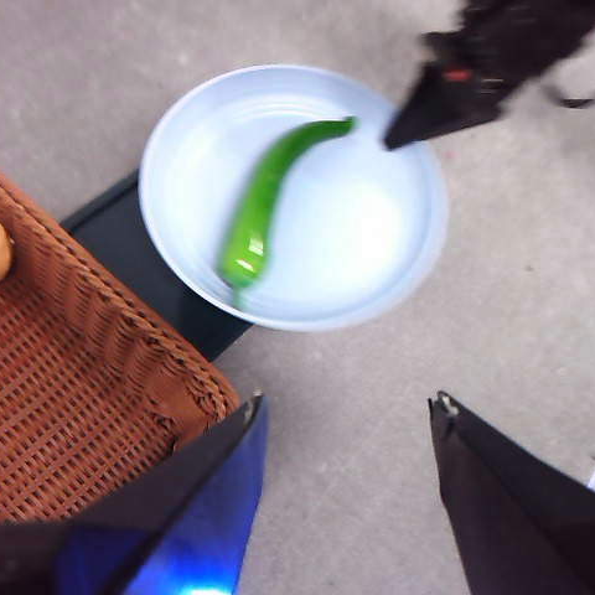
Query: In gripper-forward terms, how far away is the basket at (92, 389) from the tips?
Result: 22.1 cm
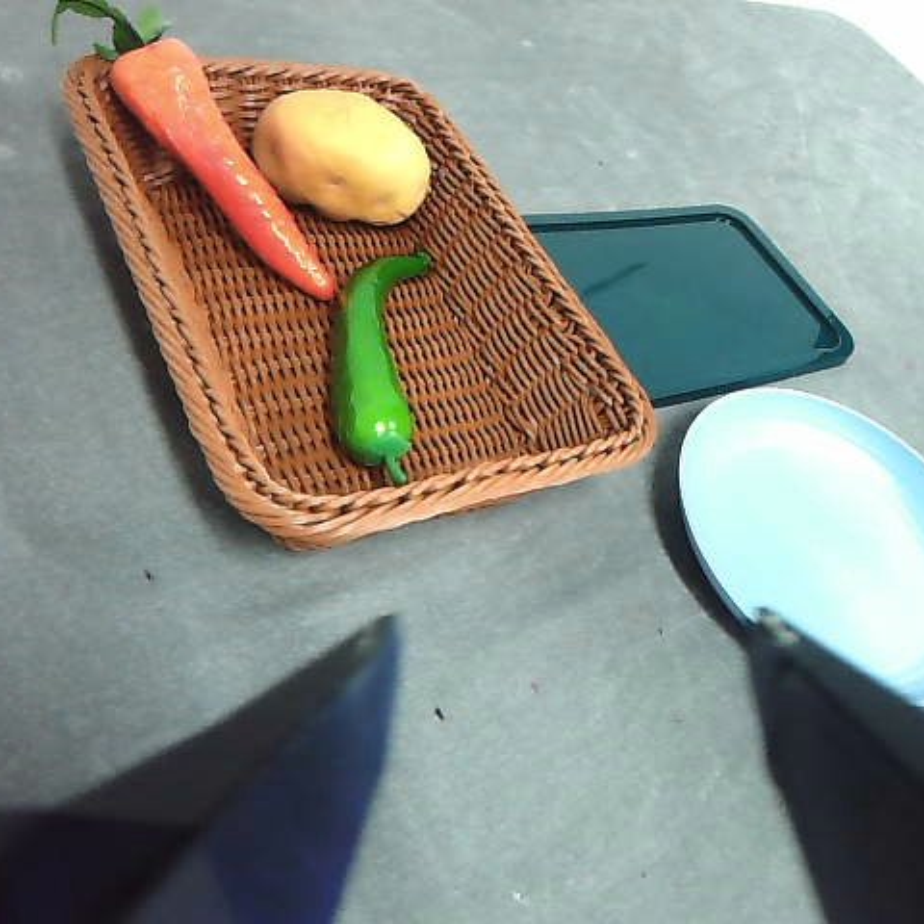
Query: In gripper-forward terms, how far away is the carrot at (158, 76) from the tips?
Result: 32.0 cm
